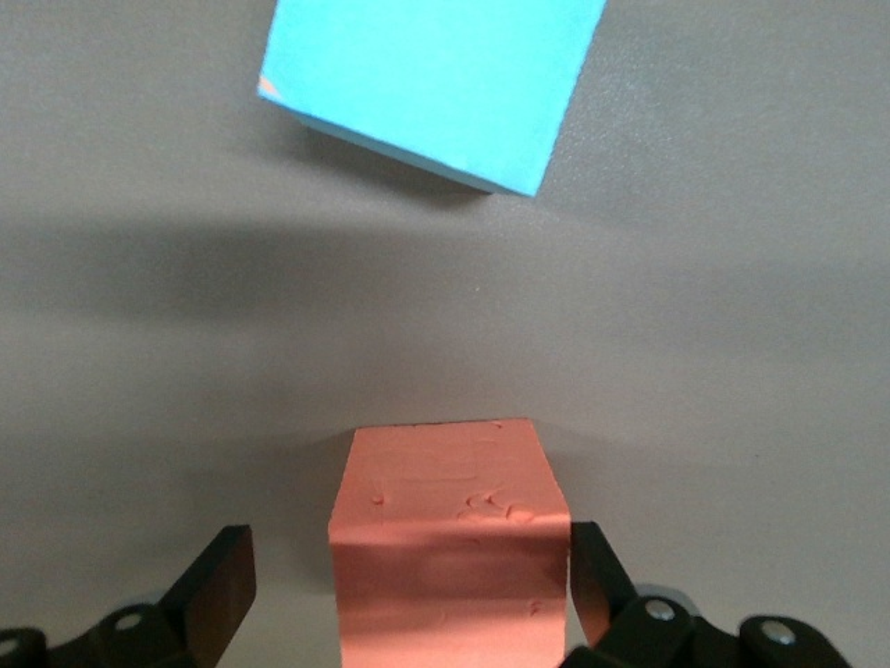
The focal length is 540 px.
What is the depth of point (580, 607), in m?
0.14
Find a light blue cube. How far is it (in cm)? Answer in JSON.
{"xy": [433, 84], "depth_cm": 10.7}
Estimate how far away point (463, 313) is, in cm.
17.9
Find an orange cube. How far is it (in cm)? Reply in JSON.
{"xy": [448, 543], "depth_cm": 13.4}
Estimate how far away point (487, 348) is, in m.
0.18
